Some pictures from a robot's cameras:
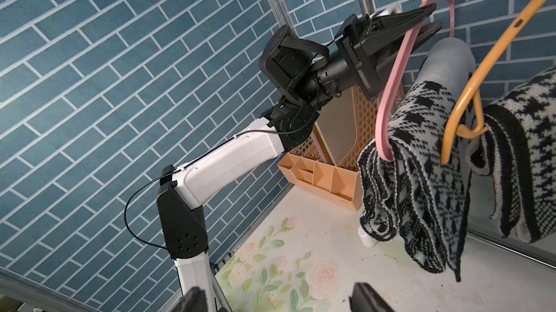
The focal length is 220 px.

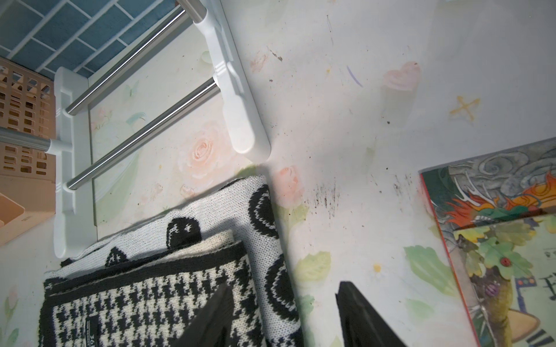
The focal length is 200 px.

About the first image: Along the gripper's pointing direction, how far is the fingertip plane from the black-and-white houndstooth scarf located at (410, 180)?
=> 12.6 cm
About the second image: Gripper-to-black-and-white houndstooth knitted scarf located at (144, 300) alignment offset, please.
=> 16.6 cm left, then 14.3 cm down
